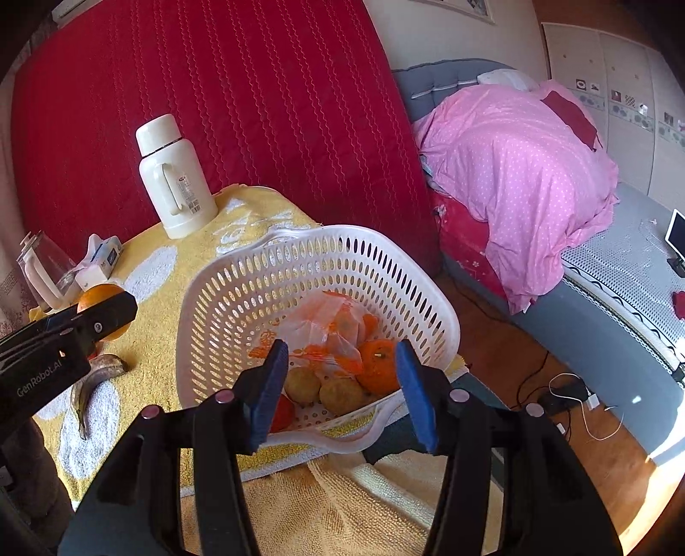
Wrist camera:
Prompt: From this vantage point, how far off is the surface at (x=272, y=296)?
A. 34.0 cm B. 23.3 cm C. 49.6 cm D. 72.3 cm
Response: B

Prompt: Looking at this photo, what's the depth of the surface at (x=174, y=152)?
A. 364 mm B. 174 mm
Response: A

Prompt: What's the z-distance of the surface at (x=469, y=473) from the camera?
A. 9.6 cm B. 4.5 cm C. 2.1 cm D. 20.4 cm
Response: B

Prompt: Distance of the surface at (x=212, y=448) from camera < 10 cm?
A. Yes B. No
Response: A

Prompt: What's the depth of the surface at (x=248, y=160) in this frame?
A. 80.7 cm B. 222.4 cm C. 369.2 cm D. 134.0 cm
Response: A

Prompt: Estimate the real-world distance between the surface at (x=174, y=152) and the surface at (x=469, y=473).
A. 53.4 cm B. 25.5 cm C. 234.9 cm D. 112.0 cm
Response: A

